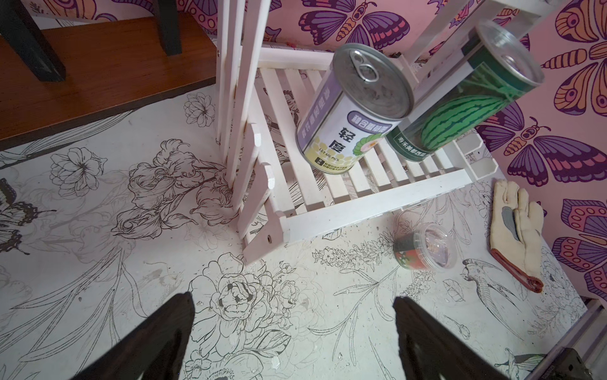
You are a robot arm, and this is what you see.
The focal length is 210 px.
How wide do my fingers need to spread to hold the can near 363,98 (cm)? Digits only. 6.7
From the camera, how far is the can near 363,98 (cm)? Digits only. 15.6
